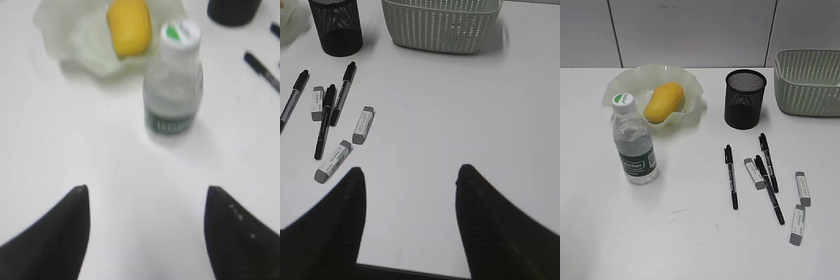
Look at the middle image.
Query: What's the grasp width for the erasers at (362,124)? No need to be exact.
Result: 0.02 meters
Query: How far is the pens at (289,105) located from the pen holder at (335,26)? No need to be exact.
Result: 0.14 meters
